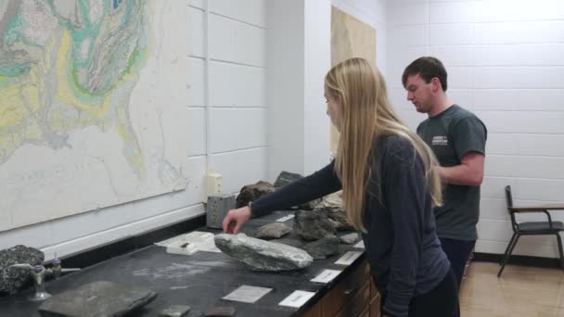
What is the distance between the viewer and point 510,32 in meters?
5.11

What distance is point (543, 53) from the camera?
16.5ft

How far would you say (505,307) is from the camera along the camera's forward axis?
403 centimetres

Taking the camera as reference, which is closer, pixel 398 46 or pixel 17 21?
pixel 17 21

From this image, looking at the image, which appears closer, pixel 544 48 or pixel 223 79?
pixel 223 79

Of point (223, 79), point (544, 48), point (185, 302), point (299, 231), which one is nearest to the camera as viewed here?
point (185, 302)

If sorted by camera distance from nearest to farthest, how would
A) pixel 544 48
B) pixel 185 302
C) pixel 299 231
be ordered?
pixel 185 302
pixel 299 231
pixel 544 48

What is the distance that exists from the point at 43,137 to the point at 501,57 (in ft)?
14.8

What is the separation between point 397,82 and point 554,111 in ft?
4.81

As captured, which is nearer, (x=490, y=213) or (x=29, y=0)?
(x=29, y=0)

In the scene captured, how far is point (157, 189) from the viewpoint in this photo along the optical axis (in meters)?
2.27

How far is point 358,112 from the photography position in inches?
65.5

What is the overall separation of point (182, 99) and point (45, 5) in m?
0.78

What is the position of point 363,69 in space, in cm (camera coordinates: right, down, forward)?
(25, -27, 168)

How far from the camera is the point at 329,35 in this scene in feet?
11.5

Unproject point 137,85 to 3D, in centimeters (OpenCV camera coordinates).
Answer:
(-56, -28, 212)

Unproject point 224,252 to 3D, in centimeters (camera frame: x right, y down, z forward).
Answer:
(-20, 33, 193)

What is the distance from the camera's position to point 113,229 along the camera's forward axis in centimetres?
205

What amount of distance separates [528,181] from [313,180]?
12.4ft

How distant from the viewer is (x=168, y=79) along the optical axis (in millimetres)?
2307

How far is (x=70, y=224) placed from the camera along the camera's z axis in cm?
188

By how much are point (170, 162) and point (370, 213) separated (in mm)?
1004

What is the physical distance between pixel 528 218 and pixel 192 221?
378 centimetres
